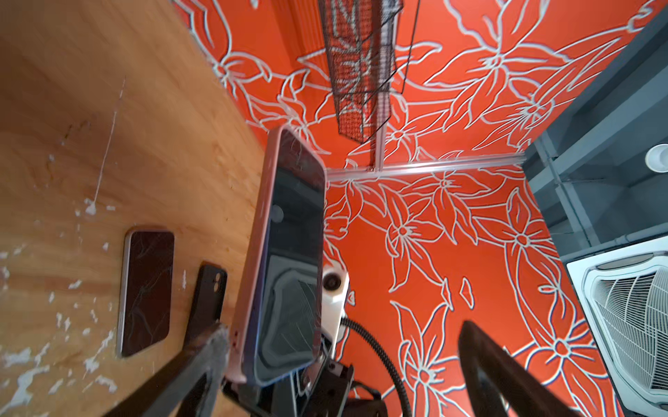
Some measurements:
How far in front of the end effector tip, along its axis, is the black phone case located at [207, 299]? 25.3 cm.
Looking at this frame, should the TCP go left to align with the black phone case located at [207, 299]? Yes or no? Yes.
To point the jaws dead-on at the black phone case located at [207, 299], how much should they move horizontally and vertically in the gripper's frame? Left: 24.5 cm, then down: 26.4 cm.
